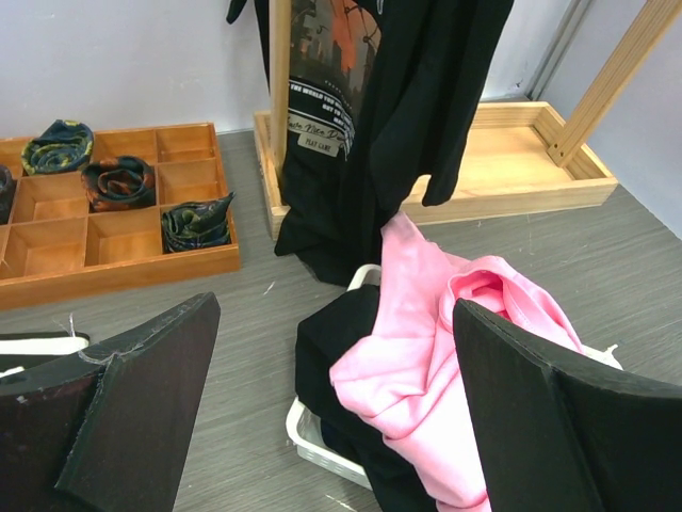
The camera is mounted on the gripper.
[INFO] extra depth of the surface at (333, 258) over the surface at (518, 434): 45.0 centimeters
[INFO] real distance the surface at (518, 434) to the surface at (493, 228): 59.4 centimeters
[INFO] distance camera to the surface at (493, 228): 65.0 centimeters
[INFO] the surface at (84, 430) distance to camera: 7.2 centimeters
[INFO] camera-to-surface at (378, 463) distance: 32.7 centimeters
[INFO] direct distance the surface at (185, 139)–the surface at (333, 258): 32.2 centimeters
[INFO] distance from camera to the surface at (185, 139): 65.8 centimeters
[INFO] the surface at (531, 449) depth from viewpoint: 9.0 centimeters
